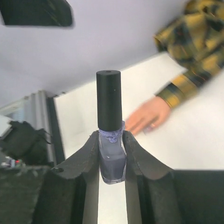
What depth would a depth sensor at the camera report for the small purple bottle at pixel (113,163)? Answer in a sentence.
The depth is 11 centimeters.

At what distance from the camera does the black cap at pixel (108,100) appear? Answer in a sentence.
Its depth is about 10 centimeters.

How much distance lies between the surface at (144,124) and the black cap at pixel (108,100), point to point? Tell me briefly.
About 42 centimeters apart.

How far is the surface at (194,132) from me, looking through this camera? Answer in a sentence.
I'd estimate 48 centimeters.

So how far away from us is the surface at (161,19) in this picture? Answer in a sentence.
It's roughly 72 centimeters from the lens.

Give the depth of the surface at (175,166) relative to the camera. Tell me briefly.
44 centimeters.

